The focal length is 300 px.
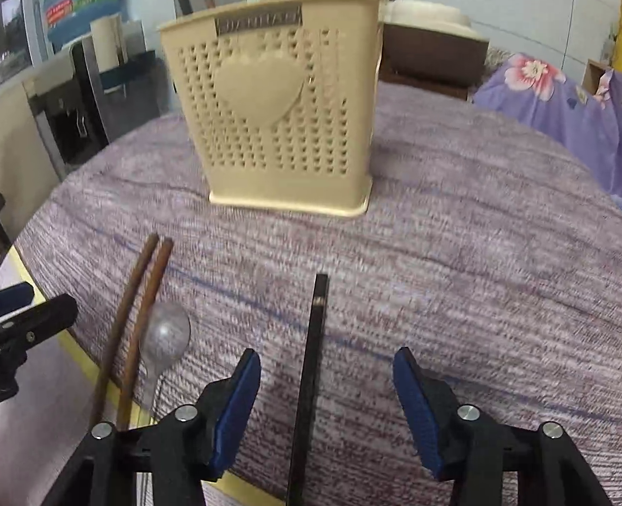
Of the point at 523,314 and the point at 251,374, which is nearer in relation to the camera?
the point at 251,374

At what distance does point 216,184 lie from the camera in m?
0.237

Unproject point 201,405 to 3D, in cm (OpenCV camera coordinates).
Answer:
(-3.4, 4.5, 7.9)

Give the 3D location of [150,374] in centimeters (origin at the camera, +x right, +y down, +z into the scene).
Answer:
(-9.2, 6.6, 14.3)

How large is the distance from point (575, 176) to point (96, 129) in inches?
43.53

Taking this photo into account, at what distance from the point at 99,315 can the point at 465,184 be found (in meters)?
0.320

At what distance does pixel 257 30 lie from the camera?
0.135 meters

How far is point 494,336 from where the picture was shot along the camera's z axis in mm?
145

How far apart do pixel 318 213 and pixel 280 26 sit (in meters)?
0.136

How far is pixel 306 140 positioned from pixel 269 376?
0.142m

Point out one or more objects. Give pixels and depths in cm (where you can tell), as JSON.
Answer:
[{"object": "bench", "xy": [499, 279], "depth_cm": 17.2}, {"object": "black chopstick", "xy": [308, 381], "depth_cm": 13.7}, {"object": "clear plastic spoon", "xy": [163, 338]}, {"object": "cream perforated plastic utensil holder", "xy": [288, 100], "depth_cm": 16.6}, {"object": "purple striped cloth", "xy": [474, 263], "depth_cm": 18.3}]

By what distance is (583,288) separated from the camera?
15.8cm

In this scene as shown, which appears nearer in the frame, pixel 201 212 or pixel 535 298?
pixel 535 298

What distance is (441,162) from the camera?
0.906 feet

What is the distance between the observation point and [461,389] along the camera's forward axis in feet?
0.415

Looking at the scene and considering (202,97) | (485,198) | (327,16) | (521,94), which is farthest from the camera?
(521,94)

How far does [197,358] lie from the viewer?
0.150 metres

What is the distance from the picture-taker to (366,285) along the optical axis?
0.583ft
